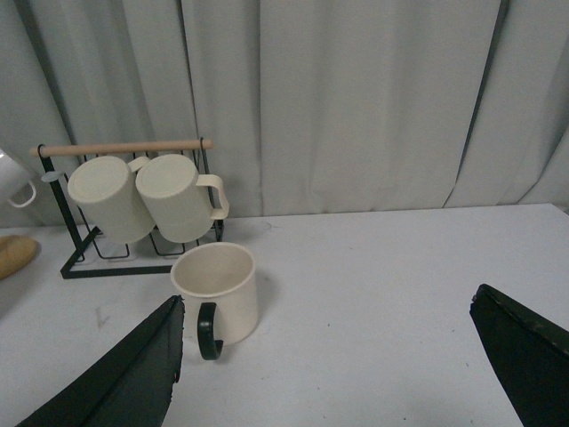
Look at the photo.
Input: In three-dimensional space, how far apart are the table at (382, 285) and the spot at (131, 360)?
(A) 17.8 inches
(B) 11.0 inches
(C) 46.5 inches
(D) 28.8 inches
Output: A
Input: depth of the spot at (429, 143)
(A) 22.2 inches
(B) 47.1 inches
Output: A
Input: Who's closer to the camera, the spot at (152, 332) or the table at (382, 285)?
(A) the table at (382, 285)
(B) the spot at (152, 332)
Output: B
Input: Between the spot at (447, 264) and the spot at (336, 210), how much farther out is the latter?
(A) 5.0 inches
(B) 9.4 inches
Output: A
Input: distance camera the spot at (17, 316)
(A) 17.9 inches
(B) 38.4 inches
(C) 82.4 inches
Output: A
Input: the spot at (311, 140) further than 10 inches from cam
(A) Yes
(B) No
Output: A
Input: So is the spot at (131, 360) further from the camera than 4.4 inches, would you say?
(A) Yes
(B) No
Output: B
